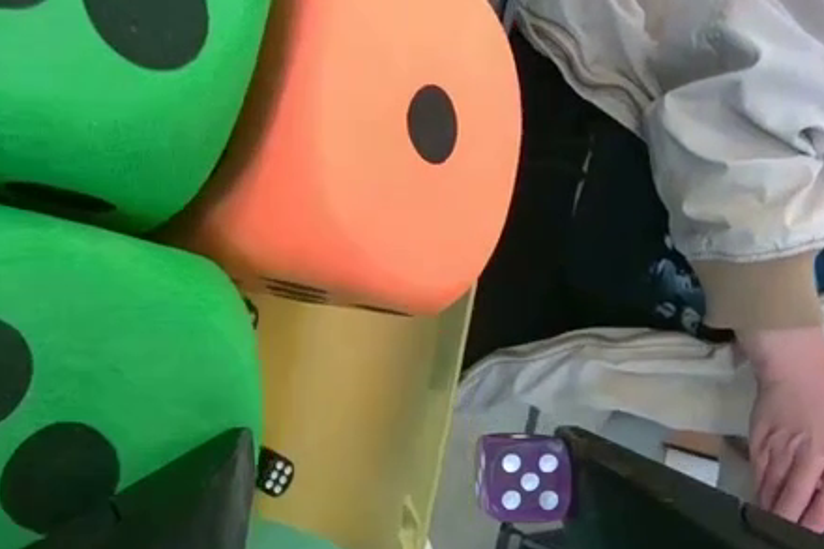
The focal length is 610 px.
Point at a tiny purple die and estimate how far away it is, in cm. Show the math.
Pixel: (525, 476)
Edge pixels: (478, 477), (570, 477)
Size in pixels = 570 - 478 = 92 px
Actual size: about 1.5 cm
Distance from the camera = focal length * actual size / size in pixels = 610 * 1.5 / 92 = 9.9 cm
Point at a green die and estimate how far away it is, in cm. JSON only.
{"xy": [4, 353], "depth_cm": 8.3}
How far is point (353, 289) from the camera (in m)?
0.135
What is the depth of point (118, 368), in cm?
9.4
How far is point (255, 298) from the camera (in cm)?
20.8
